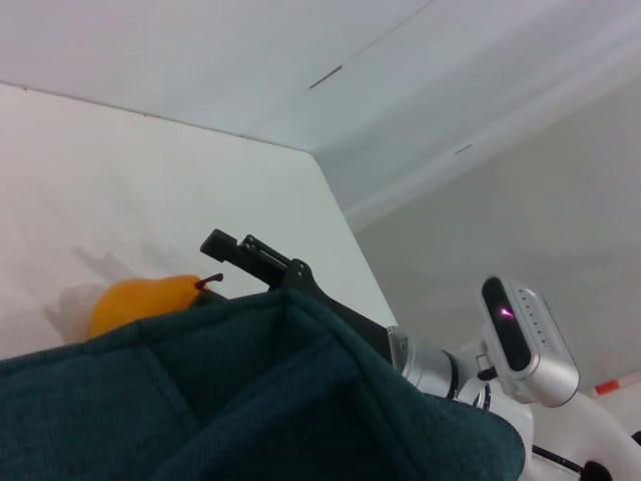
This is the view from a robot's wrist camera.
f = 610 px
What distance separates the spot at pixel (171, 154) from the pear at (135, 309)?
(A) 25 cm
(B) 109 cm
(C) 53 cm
A
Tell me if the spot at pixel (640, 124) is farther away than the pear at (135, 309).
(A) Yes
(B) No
A
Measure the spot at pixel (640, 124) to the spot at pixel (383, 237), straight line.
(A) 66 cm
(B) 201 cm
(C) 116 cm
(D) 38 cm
A
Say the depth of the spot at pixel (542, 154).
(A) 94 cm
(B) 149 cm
B
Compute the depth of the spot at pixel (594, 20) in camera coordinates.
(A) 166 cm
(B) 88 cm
B
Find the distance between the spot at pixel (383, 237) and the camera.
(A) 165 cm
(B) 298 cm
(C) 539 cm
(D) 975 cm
A
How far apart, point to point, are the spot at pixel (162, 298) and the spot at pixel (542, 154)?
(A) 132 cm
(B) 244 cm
A
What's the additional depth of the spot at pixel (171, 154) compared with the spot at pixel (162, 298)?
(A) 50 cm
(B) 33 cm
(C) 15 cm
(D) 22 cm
D
